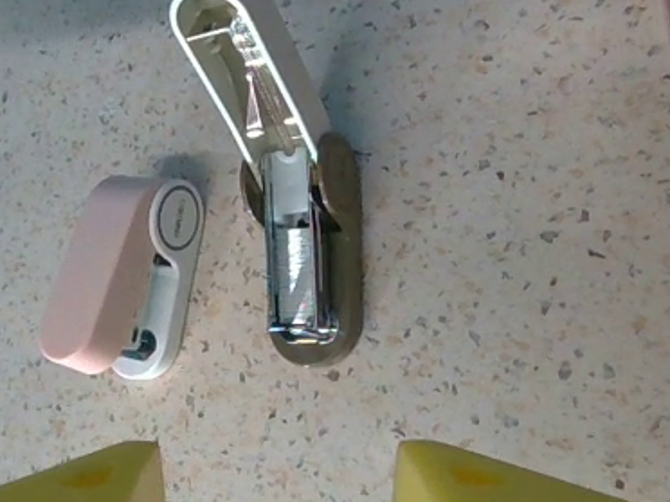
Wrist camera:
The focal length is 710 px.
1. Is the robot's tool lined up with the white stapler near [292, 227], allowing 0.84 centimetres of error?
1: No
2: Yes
1: No
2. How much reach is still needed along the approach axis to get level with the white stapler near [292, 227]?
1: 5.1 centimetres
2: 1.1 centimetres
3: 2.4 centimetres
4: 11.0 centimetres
4: 11.0 centimetres
